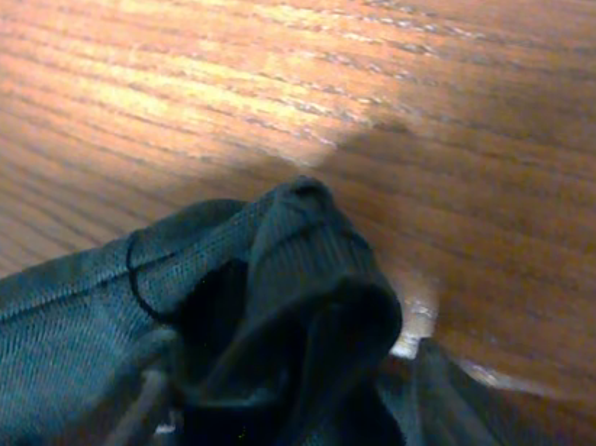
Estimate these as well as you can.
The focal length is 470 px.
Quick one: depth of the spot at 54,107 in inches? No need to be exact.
I'd say 6 inches.
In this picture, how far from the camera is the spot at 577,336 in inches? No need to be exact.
The depth is 4 inches.
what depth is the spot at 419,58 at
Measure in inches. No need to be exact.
4 inches.
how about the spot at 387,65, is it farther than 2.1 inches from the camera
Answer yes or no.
Yes.
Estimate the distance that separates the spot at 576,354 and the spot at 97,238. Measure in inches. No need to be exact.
Approximately 5 inches.
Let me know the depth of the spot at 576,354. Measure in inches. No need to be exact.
4 inches.
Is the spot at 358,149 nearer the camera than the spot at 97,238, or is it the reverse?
The spot at 358,149, I think.
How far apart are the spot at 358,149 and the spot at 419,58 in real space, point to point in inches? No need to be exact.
Approximately 1 inch.
